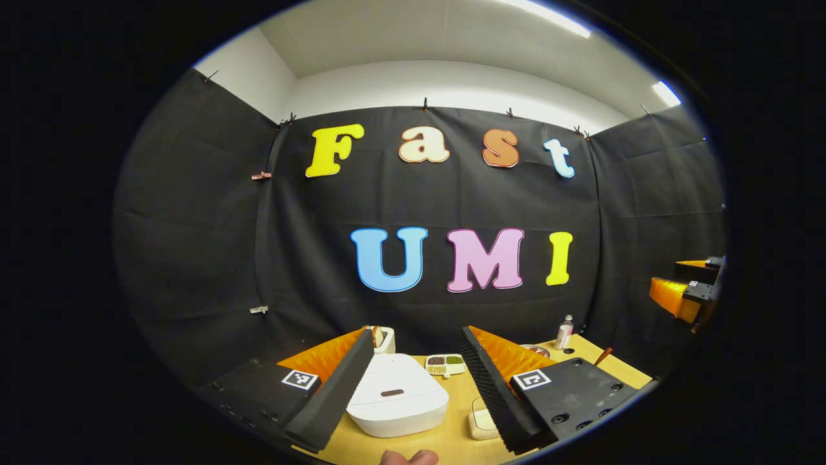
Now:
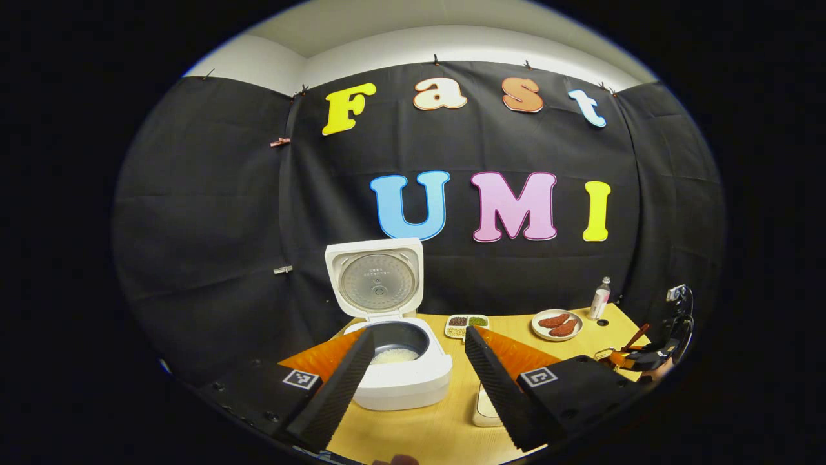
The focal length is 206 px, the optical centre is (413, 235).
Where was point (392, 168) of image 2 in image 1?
[373, 221]
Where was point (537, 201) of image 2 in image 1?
[506, 254]
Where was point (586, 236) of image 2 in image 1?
[549, 281]
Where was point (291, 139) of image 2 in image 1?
[272, 174]
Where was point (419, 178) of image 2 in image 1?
[399, 233]
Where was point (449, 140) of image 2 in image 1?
[429, 196]
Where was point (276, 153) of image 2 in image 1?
[256, 188]
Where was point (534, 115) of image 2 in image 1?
[509, 170]
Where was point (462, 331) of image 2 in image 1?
[441, 371]
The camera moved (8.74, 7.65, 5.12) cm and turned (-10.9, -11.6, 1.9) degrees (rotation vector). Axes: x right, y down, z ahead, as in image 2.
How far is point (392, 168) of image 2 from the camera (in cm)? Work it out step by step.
In image 1: (373, 221)
Lens distortion: too large to triangulate
Depth by eye: about 82.0 cm
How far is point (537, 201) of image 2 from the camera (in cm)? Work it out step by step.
In image 1: (506, 254)
Lens distortion: too large to triangulate
Depth by eye: about 70.7 cm
